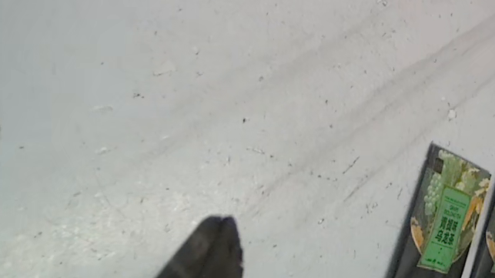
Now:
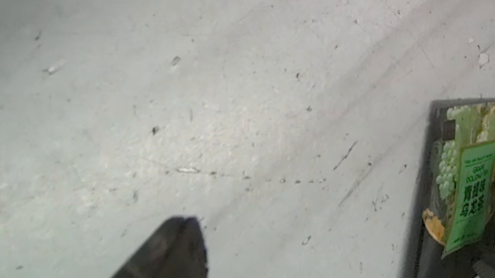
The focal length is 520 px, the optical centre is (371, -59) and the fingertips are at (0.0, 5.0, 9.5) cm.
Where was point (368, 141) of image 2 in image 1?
[367, 159]
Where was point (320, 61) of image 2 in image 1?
[341, 94]
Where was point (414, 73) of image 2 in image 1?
[401, 115]
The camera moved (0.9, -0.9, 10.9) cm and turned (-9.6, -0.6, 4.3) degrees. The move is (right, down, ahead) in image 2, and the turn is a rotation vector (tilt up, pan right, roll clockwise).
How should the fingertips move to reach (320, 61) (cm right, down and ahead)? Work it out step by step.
In image 1: (341, 94)
Lens distortion: small, but non-square pixels can throw off triangulation
Estimated depth ≈ 18.8 cm
Right of the camera ≈ -1.9 cm
Down from the camera ≈ 4.1 cm
From the fingertips = (right, down, depth) - fingertips = (-1.9, 4.1, 18.8) - (0.0, 5.0, 9.5) = (-1.9, -0.9, 9.3) cm
Between the fingers? no
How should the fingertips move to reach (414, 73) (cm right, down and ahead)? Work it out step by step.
In image 1: (401, 115)
Lens distortion: small, but non-square pixels can throw off triangulation
Estimated depth ≈ 22.5 cm
Right of the camera ≈ 1.8 cm
Down from the camera ≈ 5.3 cm
From the fingertips = (right, down, depth) - fingertips = (1.8, 5.3, 22.5) - (0.0, 5.0, 9.5) = (1.8, 0.3, 13.0) cm
Between the fingers? no
